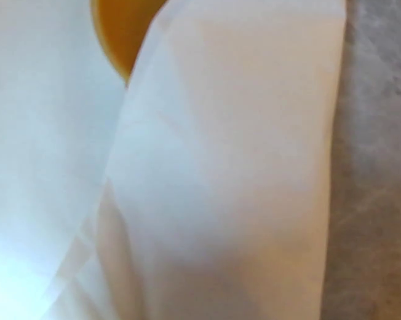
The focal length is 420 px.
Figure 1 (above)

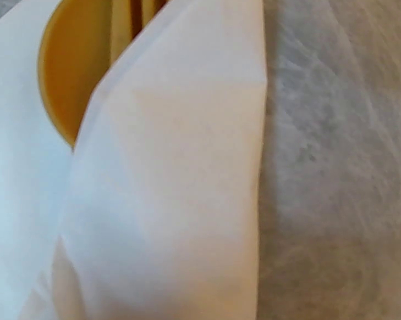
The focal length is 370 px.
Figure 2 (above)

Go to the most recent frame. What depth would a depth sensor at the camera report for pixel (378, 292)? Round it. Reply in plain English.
I'd estimate 0.08m.
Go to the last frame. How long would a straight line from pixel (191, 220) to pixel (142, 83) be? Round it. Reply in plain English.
approx 0.03m
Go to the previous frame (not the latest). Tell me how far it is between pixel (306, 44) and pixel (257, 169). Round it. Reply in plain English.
Just about 0.02m.
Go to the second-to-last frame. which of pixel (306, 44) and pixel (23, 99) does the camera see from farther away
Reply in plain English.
My answer is pixel (23, 99).
